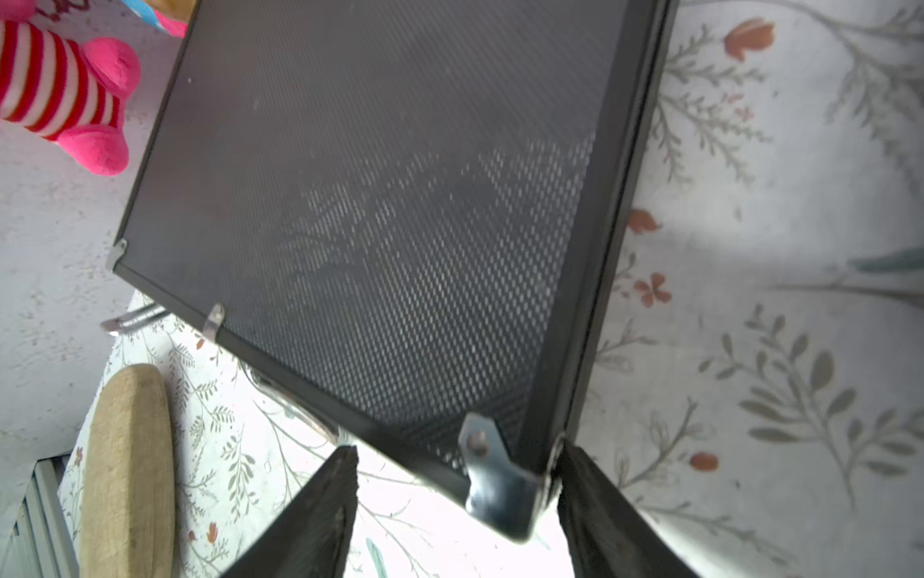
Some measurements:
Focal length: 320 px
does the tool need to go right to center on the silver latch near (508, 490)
yes

